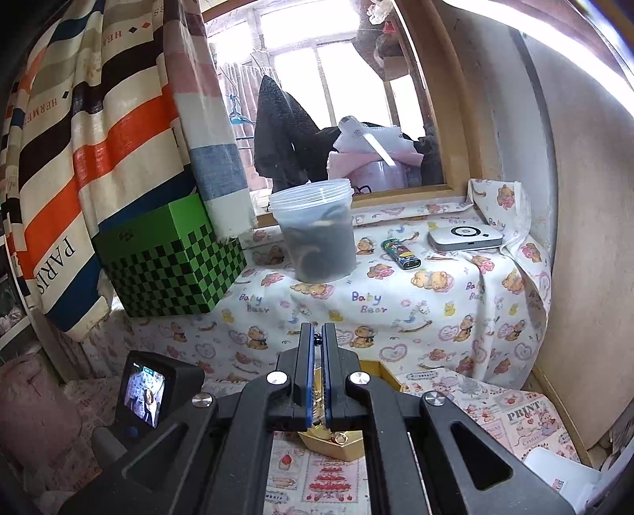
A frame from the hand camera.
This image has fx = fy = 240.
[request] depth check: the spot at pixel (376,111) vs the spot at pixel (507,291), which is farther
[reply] the spot at pixel (376,111)
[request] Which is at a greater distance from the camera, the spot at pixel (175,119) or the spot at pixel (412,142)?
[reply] the spot at pixel (412,142)
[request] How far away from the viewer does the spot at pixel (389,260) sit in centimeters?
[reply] 28.9 centimeters
